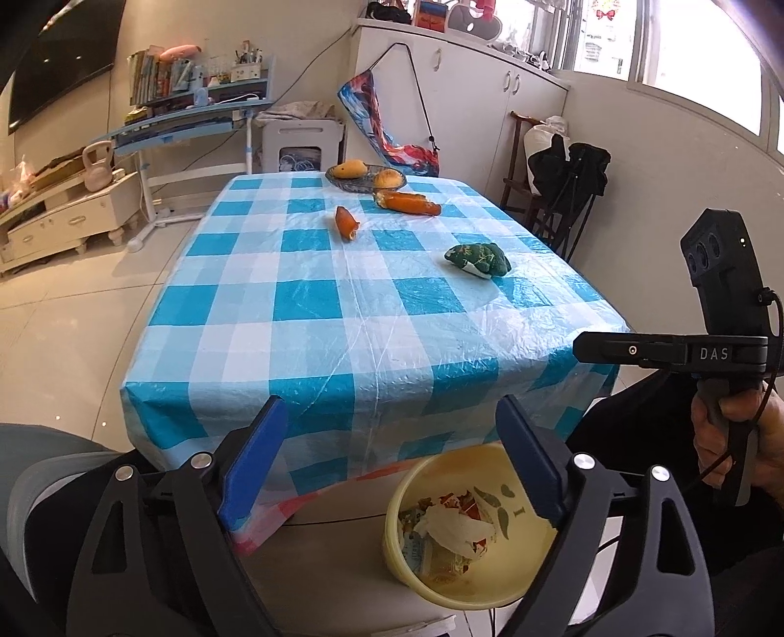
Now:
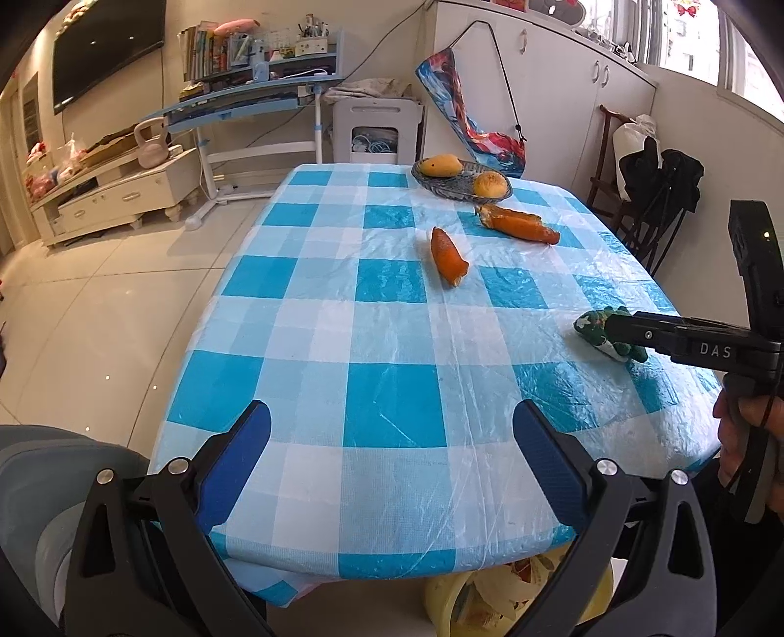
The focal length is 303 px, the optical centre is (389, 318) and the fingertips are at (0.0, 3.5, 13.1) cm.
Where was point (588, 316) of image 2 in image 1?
[454, 248]
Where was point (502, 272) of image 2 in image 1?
[390, 232]
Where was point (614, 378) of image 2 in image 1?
[481, 287]
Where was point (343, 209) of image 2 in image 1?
[271, 203]
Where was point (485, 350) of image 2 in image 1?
[371, 272]
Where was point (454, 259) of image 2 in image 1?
[350, 222]
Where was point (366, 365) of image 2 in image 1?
[286, 283]
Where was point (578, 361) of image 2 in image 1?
[448, 277]
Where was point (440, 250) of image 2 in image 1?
[340, 219]
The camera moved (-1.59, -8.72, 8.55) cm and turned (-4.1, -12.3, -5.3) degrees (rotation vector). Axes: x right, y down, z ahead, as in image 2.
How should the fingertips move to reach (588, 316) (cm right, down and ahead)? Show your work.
Same point in image 1: (454, 248)
Lens distortion: significant, but it mostly cancels in the depth
Corrected for the turn = (454, 248) rotated by (4.1, 12.3, 5.3) degrees = (537, 228)
Parallax in y = 228 - 316 = -88 px
Pixels from centre = 228 - 318 = -90 px
Depth = (focal length · move down - pixels from centre · move ahead) / parallax = (303 · (-8.72) - (-90) · 8.55) / (-88) = (-2642.16 - (-769.5)) / (-88) = -1872.66 / (-88) = 21.3 cm
Right of the camera ≈ 16.5 cm
Down from the camera ≈ -0.1 cm
From the fingertips = (right, down, depth) - fingertips = (16.5, -0.1, 21.3) - (0.0, 3.5, 13.1) = (16.5, -3.6, 8.2) cm
Would closing now pinch that exact spot? no
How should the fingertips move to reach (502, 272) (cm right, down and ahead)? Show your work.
Same point in image 1: (390, 232)
Lens distortion: small
Corrected for the turn = (390, 232) rotated by (4.1, 12.3, 5.3) degrees = (466, 209)
Parallax in y = 209 - 272 = -63 px
Pixels from centre = 209 - 318 = -109 px
Depth = (focal length · move down - pixels from centre · move ahead) / parallax = (303 · (-8.72) - (-109) · 8.55) / (-63) = (-2642.16 - (-931.95)) / (-63) = -1710.21 / (-63) = 27.1 cm
Right of the camera ≈ 10.7 cm
Down from the camera ≈ -4.4 cm
From the fingertips = (right, down, depth) - fingertips = (10.7, -4.4, 27.1) - (0.0, 3.5, 13.1) = (10.7, -7.9, 14.0) cm
Would closing now pinch that exact spot? no
